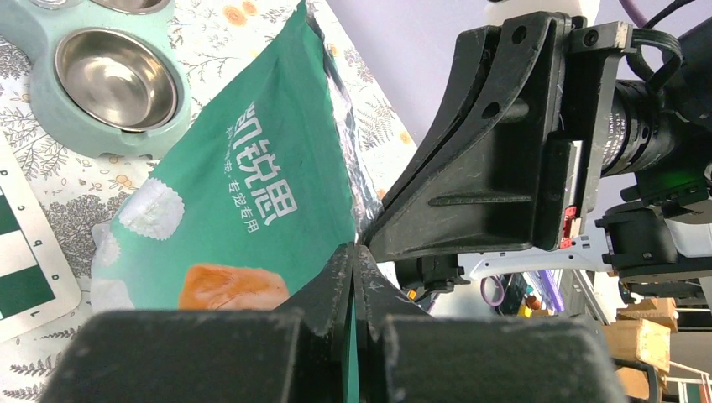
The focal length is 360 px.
Is the steel bowl at [114, 77] less than 100 cm away from the gripper tips or not?
=> yes
